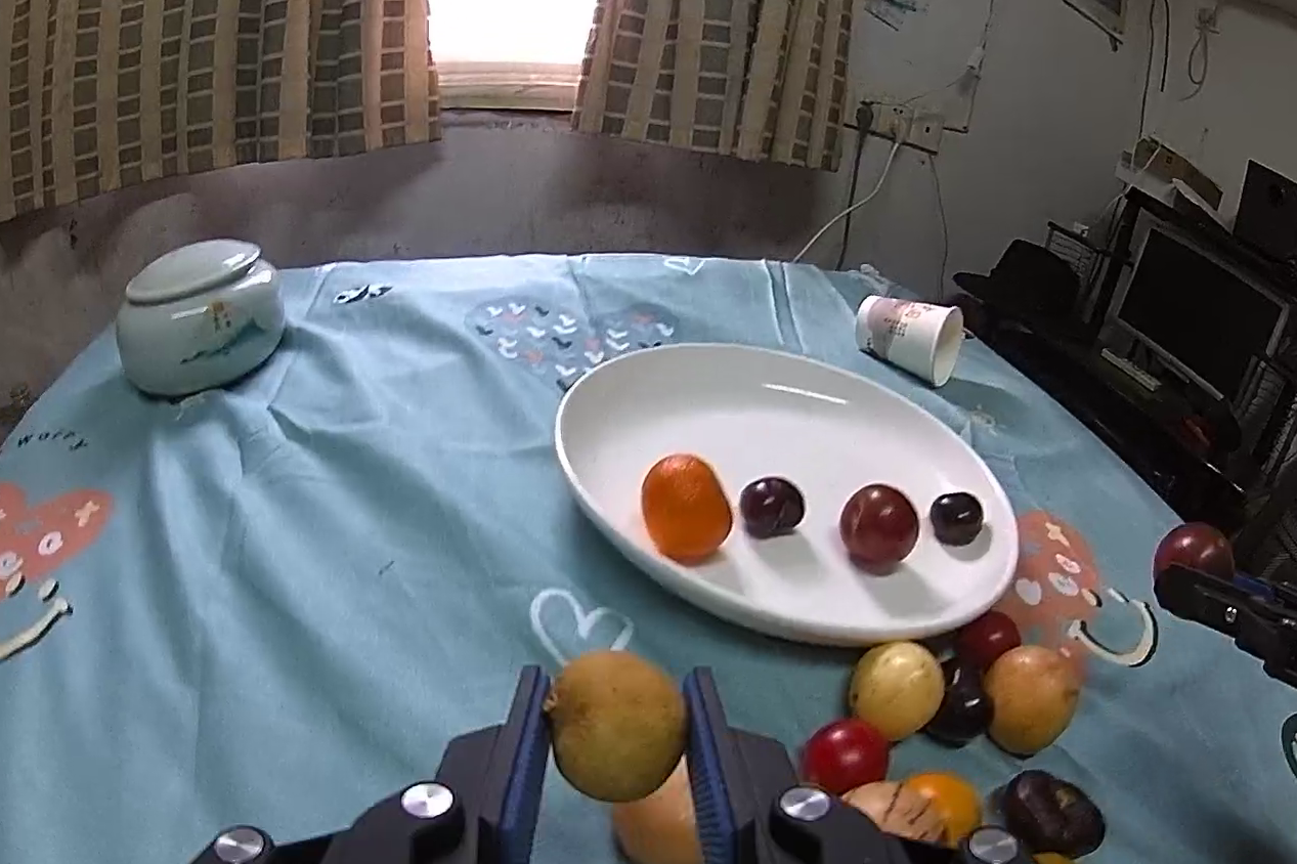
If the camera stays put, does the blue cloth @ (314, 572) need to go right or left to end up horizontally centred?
right
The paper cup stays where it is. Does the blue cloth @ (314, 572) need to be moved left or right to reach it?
right
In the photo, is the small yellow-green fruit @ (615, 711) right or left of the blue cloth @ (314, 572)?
right
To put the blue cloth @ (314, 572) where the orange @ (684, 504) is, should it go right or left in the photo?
right
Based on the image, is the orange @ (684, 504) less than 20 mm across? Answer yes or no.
no
